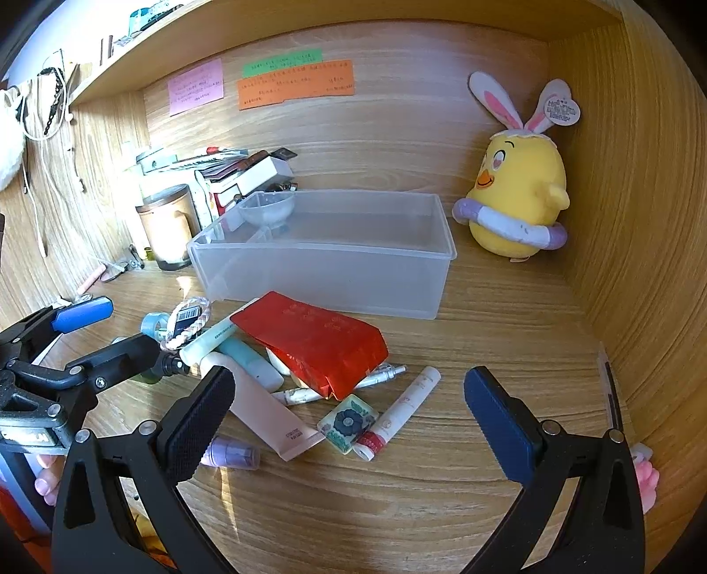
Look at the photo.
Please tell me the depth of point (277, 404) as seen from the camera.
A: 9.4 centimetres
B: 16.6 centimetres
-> B
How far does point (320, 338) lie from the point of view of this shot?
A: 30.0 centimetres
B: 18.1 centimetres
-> B
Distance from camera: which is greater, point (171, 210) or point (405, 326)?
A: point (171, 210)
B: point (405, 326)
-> A
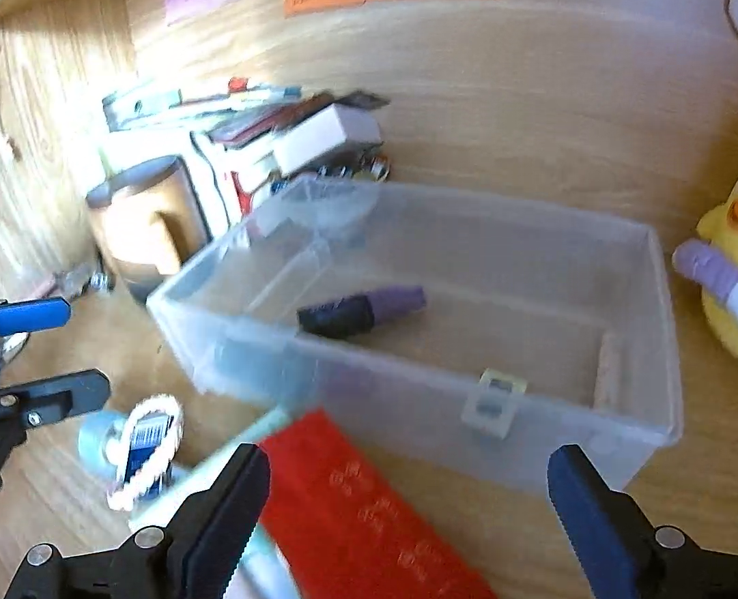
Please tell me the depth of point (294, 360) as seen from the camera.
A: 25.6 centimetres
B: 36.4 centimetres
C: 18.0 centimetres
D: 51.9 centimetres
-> C
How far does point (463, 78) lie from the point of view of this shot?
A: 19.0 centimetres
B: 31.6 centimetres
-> B
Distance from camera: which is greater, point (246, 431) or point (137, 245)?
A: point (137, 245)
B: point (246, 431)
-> A
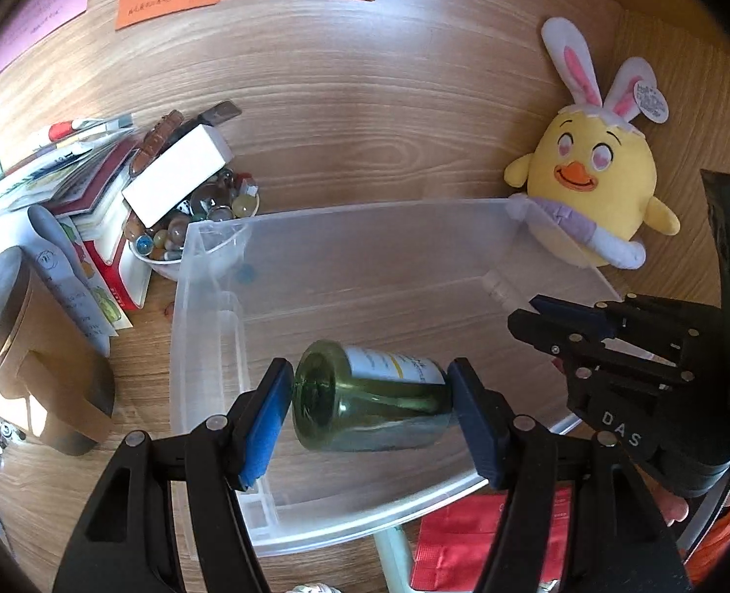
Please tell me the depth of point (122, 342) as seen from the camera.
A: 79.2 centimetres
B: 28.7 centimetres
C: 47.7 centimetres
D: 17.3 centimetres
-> D
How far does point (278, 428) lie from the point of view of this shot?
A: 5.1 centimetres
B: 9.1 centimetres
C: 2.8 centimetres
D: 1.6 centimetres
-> B
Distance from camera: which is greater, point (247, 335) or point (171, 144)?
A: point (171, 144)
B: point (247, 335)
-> B
